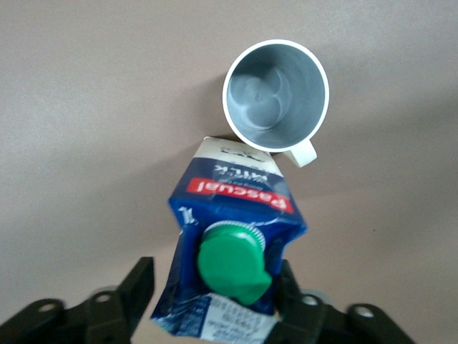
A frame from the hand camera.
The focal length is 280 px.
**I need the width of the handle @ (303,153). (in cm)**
2.2 centimeters

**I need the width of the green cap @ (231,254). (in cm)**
3.6 centimeters

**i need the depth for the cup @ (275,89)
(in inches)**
11.7 inches

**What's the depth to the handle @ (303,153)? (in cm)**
23.5 centimeters

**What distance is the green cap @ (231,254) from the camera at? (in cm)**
12.4 centimeters

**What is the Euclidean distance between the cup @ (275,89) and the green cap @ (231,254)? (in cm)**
21.9 centimeters

